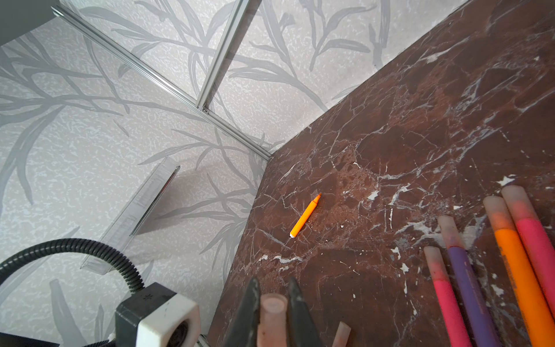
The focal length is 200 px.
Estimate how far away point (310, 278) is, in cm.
37.7
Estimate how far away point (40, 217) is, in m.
0.542
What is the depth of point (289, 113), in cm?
78.6
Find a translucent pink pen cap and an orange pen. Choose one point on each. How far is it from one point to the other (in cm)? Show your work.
Translucent pink pen cap: at (449, 233), depth ≈ 22.3 cm
Orange pen: at (313, 204), depth ≈ 46.5 cm
Gap in the image plane ≈ 10.4 cm
Depth gap = 46.5 - 22.3 = 24.2 cm
Total distance = sqrt(gap in the image plane^2 + depth gap^2) = sqrt(10.4^2 + 24.2^2) = 26.3 cm
